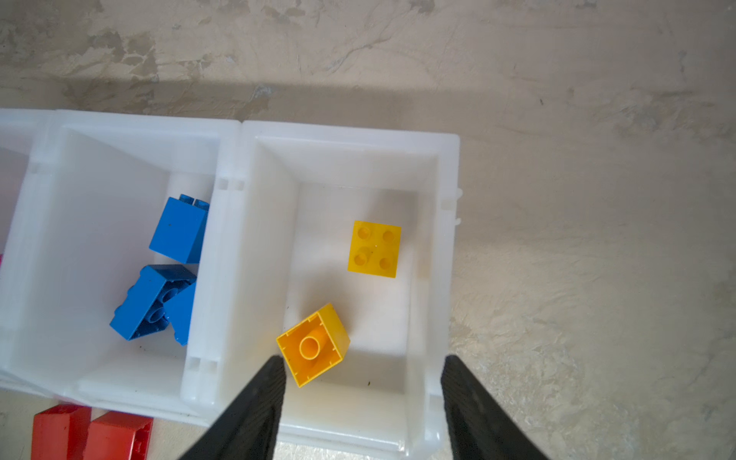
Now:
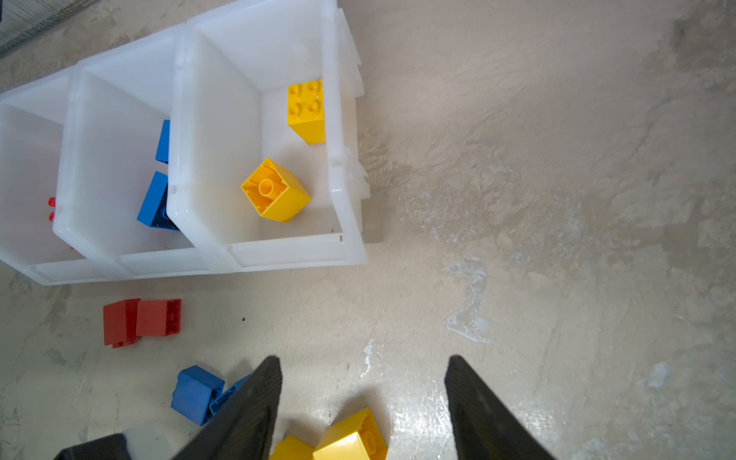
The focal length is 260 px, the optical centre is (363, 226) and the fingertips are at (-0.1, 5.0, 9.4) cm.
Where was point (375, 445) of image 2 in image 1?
out of view
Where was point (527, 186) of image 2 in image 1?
[588, 387]
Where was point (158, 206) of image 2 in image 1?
[146, 311]
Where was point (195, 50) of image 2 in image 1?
[250, 165]
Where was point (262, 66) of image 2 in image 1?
[319, 172]
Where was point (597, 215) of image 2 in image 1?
[652, 437]
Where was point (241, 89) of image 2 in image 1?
[286, 192]
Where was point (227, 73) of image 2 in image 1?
[277, 180]
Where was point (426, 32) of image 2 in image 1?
[507, 177]
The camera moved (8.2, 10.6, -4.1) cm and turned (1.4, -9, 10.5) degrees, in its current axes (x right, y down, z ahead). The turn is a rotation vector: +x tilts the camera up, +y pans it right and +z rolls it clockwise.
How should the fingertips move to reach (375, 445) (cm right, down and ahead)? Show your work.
Same point in image 1: out of view, so can't triangulate
Estimated depth: about 18.6 cm
Right of the camera: about 0.8 cm
Down from the camera: about 14.7 cm
From the fingertips = (right, down, depth) - fingertips = (0.8, 14.7, 18.6) - (-0.1, 5.0, 9.4) = (0.9, 9.7, 9.2) cm
Would the fingertips close on that exact spot? no
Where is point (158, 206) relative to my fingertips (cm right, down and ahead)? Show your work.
Same point in image 1: (146, 311)
Lens distortion: small
Without the rotation = (146, 311) rotated by (-1.4, 9, -10.5) degrees = (223, 340)
Shift in y = 340 - 206 = 134 px
Pixels from centre = 340 - 226 = 114 px
Depth = (focal length * move down - pixels from centre * move ahead) / shift = (260 * 10.6 - 114 * (-4.1)) / 134 = (2756 - (-467.4)) / 134 = 3223.4 / 134 = 24.1 cm
Right of the camera = (x - centre x) * depth / focal length = (158 - 363) * 24.1 / 260 = -19.0 cm
Down from the camera = (y - centre y) * depth / focal length = (206 - 226) * 24.1 / 260 = -1.9 cm
From the fingertips = (right, down, depth) - fingertips = (-19.0, -1.9, 24.1) - (-0.1, 5.0, 9.4) = (-18.9, -6.9, 14.7) cm
Would the fingertips close on that exact spot? no
